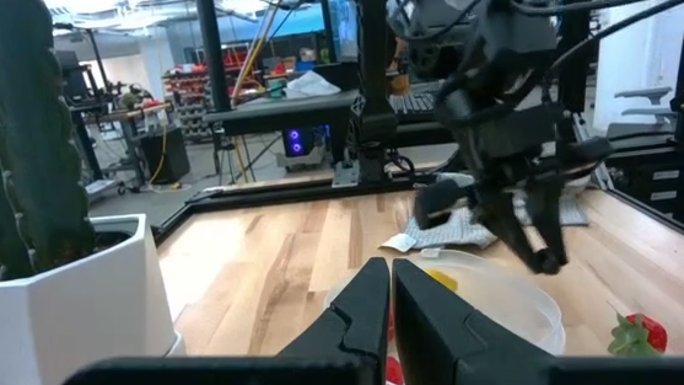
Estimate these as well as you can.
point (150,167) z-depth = 4.417 m
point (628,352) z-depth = 0.302 m
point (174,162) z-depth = 4.525 m
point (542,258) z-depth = 0.336 m
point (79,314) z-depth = 0.282 m
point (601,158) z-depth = 0.351 m
